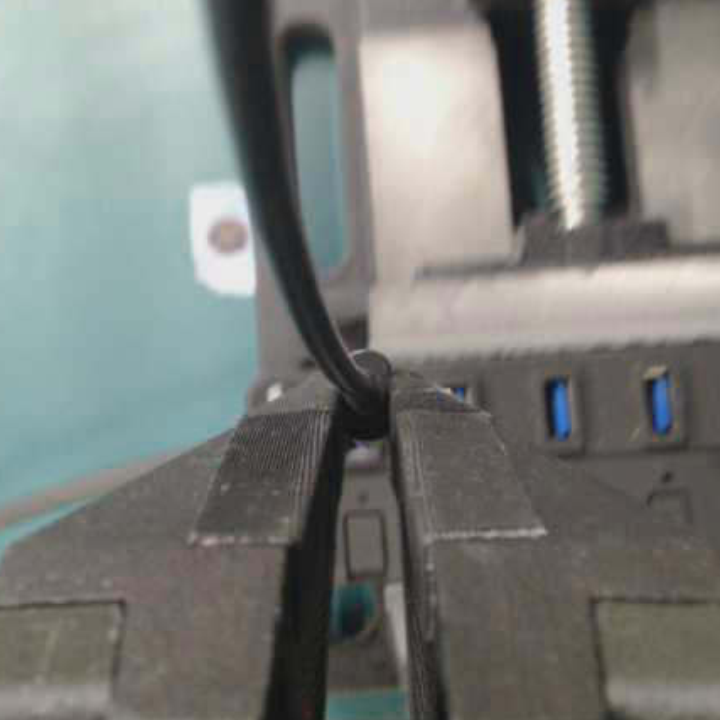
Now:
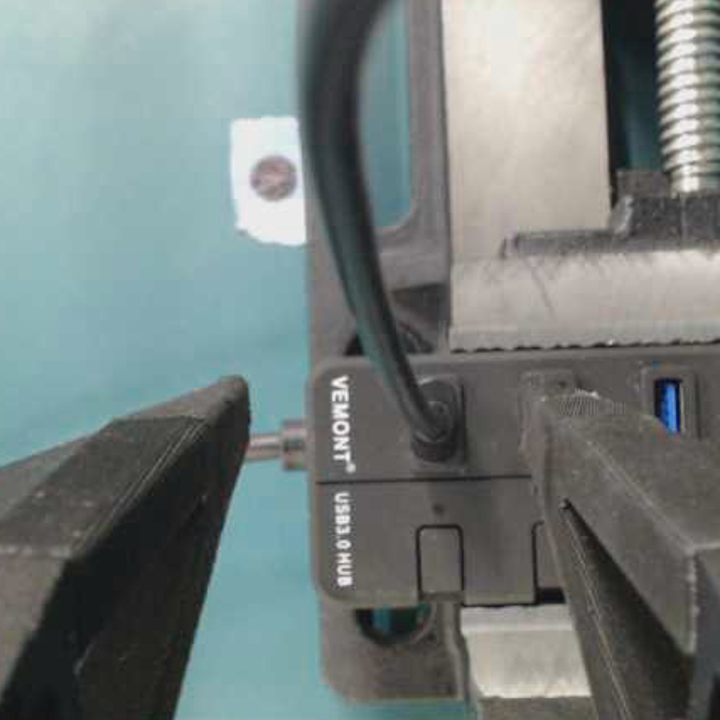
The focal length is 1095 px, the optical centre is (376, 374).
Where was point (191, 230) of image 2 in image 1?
[156, 284]
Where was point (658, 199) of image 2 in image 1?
[545, 233]
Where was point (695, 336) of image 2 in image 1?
[578, 343]
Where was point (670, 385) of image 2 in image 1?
[559, 384]
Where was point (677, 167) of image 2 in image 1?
[562, 208]
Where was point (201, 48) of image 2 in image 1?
[163, 128]
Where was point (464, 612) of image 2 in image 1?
[388, 589]
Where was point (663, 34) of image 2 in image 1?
[546, 100]
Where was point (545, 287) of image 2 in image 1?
[449, 305]
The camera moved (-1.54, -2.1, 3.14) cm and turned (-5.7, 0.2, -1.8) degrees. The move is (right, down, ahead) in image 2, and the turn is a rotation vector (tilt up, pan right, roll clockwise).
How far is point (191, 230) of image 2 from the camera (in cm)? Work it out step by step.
Same point in image 1: (156, 284)
Lens distortion: small
Without the rotation = (156, 284) rotated by (5.7, -0.2, 1.8) degrees = (154, 166)
Parallax in y = 166 − 230 = -64 px
Pixels from centre = 166 − 374 = -208 px
Depth = (focal length × move down − pixels from centre × move ahead) / parallax = (1095 × (-2.1) − (-208) × 3.14) / (-64) = (-2299.5 − (-653.12)) / (-64) = -1646.38 / (-64) = 25.7 cm
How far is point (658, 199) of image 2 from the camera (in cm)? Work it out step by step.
Same point in image 1: (545, 233)
Lens distortion: small
Without the rotation = (545, 233) rotated by (5.7, -0.2, 1.8) degrees = (550, 126)
Parallax in x = 550 − 658 = -108 px
Pixels from centre = 550 − 376 = 174 px
Depth = (focal length × move right − pixels from centre × move ahead) / parallax = (1095 × (-1.54) − 174 × 3.14) / (-108) = (-1686.3 − 546.36) / (-108) = -2232.66 / (-108) = 20.7 cm
